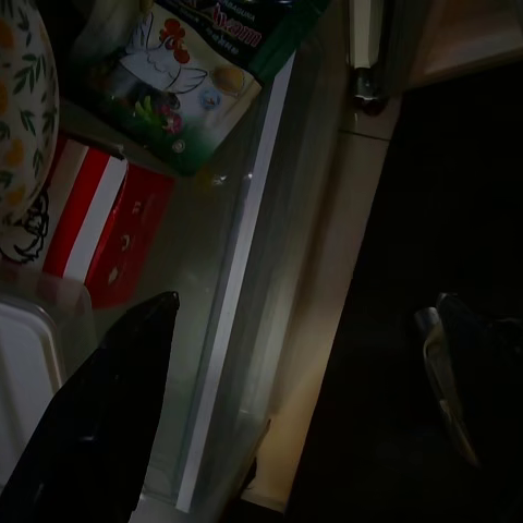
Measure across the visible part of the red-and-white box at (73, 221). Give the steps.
Actual size ≈ 8.4 cm
Edges: (49, 273), (106, 150)
Apparent size = √((106 − 49)² + (273 − 150)²) = 136 px
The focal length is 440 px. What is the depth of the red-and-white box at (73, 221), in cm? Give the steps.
Distance from the camera = focal length × actual size ÷ apparent size = 440 × 8.4 ÷ 136 = 27.2 cm
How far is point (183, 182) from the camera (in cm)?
32.9
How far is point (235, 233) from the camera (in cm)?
32.5
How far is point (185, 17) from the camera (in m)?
0.302
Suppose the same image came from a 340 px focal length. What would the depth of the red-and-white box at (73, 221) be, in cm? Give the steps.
Distance from the camera = focal length × actual size ÷ apparent size = 340 × 8.4 ÷ 136 = 21.0 cm
